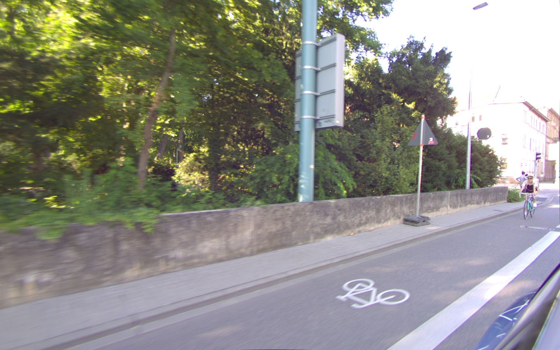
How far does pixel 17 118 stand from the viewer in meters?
6.38

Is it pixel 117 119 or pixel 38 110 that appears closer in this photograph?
pixel 38 110

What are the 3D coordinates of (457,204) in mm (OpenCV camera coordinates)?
(6734, 1190, 10758)

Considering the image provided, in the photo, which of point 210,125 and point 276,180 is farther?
point 210,125

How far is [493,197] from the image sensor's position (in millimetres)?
13615

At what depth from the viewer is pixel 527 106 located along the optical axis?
44.4 m

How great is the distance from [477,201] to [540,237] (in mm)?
5562

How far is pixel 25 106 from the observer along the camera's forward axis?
23.0 feet

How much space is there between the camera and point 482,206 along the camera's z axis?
41.5 feet

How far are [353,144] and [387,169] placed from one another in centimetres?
135

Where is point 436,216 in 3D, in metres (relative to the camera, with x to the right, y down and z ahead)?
(5.15, 1.38, 9.31)

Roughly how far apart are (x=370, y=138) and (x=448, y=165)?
6240 millimetres

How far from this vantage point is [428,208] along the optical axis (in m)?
9.15

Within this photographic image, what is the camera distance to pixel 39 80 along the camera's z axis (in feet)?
21.7

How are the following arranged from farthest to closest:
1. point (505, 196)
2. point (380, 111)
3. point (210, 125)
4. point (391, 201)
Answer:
1. point (505, 196)
2. point (380, 111)
3. point (210, 125)
4. point (391, 201)

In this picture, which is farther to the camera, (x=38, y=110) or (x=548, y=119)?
(x=548, y=119)

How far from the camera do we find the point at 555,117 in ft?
205

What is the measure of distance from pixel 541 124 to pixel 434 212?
61.9m

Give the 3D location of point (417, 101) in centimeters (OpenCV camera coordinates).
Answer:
(627, -299, 1288)

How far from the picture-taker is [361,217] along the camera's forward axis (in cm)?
685

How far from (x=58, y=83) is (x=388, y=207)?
28.1 feet

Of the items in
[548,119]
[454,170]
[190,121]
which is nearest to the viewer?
[190,121]

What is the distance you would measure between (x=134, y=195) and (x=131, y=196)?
0.06 meters
